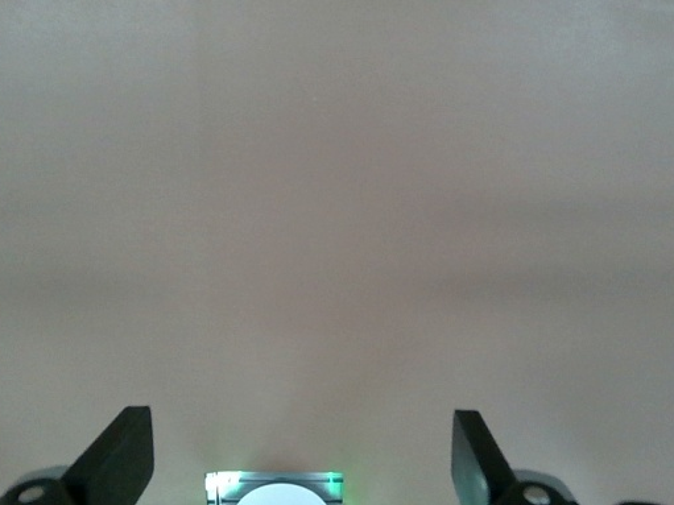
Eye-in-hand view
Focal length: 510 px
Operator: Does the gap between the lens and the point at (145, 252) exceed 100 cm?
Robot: no
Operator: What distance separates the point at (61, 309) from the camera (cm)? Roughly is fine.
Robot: 64 cm
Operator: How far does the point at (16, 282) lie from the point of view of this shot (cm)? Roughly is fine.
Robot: 63 cm
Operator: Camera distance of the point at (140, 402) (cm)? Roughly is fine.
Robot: 69 cm
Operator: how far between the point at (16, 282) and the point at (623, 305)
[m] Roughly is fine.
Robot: 0.77 m
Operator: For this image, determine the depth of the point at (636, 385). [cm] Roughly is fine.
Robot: 70 cm
